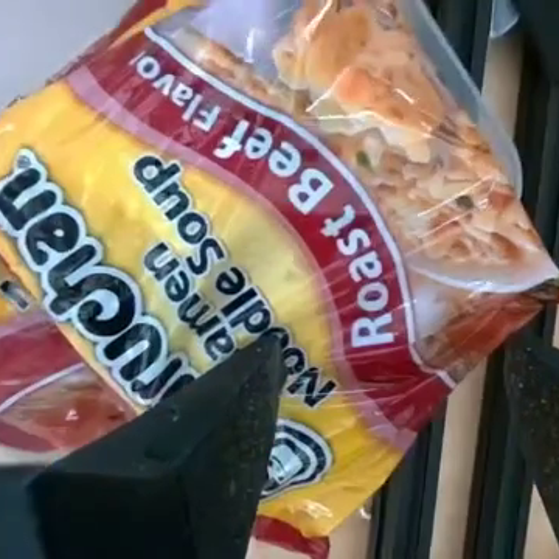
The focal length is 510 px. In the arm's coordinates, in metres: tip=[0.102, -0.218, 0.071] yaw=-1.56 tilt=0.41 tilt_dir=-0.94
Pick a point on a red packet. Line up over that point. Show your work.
Red packet: pixel (235, 266)
Going straight down, the gripper lands at: (358, 343)
Error right in the image ≈ -0.030 m
Error up in the image ≈ 0.020 m
Image right, in the arm's axes = (cos(yaw), sin(yaw)) = (cos(-1.56), sin(-1.56)) = (0.011, -1.000)
Image up, in the arm's axes = (-sin(yaw), cos(yaw)) = (1.000, 0.011)
Move = error right × image right + error up × image up = -0.030 × (0.011, -1.000) + 0.020 × (1.000, 0.011) = (0.020, 0.030) m
Target = tip + move = (0.102, -0.218) + (0.020, 0.030) = (0.122, -0.188) m
Distance to move = √(0.020² + 0.030²) = 0.036 m
Lined up before moving (within 0.02 m)? 0.036 ≥ 0.02, so no
